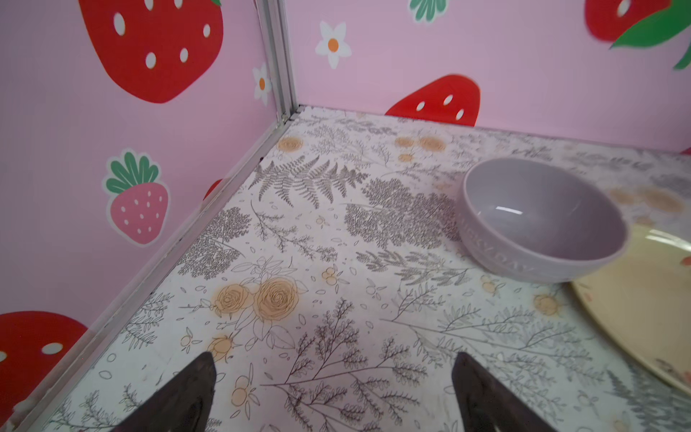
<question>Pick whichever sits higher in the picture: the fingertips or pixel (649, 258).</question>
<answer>In the picture, pixel (649, 258) appears higher than the fingertips.</answer>
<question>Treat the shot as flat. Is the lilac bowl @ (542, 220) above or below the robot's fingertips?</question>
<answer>In the shot, the lilac bowl @ (542, 220) is above the robot's fingertips.</answer>
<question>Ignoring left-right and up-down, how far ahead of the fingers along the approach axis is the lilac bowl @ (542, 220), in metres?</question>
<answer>Roughly 0.159 m ahead of the tips.</answer>
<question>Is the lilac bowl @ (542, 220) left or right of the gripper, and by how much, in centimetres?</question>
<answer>Estimate: 20.9 cm right.</answer>
